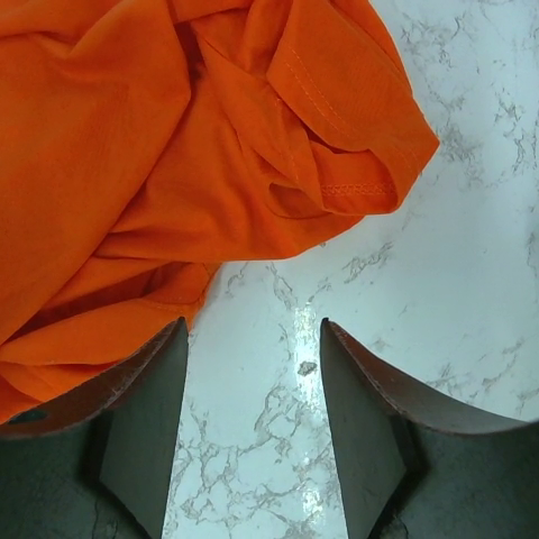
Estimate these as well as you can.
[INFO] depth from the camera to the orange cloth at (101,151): 26.7 centimeters
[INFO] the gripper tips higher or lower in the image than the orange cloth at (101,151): Lower
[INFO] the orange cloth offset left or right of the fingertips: Left: 9.3 centimeters
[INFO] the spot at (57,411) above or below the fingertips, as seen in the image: Below
